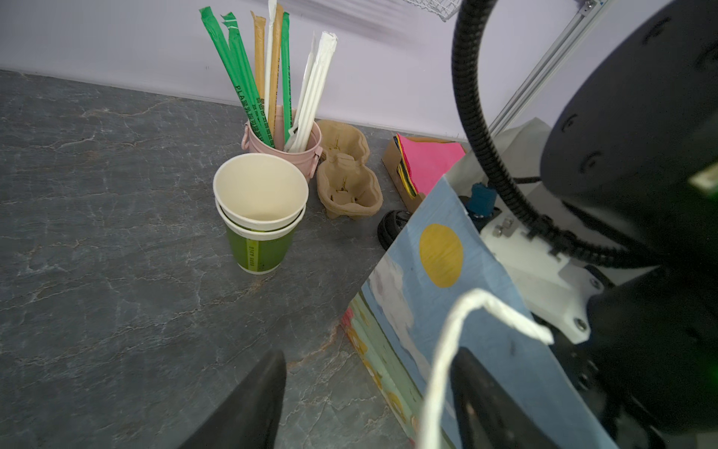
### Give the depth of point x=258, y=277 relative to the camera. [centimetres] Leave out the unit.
32.8

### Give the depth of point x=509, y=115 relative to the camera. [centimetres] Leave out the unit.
76.8

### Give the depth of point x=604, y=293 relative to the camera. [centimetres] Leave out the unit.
12.6

